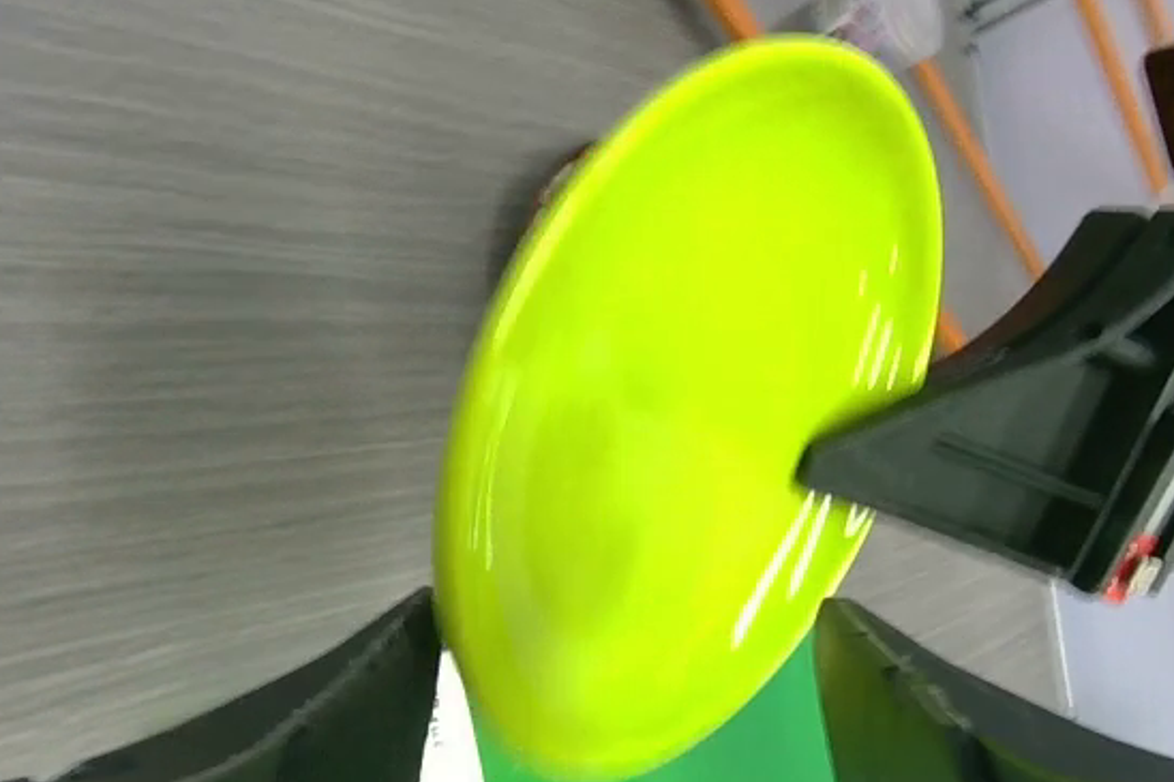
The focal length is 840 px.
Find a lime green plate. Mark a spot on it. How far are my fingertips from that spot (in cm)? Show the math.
Where the fingertips would meet: at (636, 609), depth ≈ 14.9 cm
Lime green plate: at (723, 292), depth ≈ 17.1 cm
Forward = object depth - fingertip depth = 17.1 - 14.9 = 2.2 cm
Right of the fingertips ≈ 1.7 cm
Down from the fingertips ≈ -6.2 cm
Distance = sqrt(forward^2 + right^2 + down^2) = sqrt(2.2^2 + 1.7^2 + (-6.2)^2) = 6.8 cm
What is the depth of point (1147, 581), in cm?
21.5
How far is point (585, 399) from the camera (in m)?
0.154
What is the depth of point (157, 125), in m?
0.253
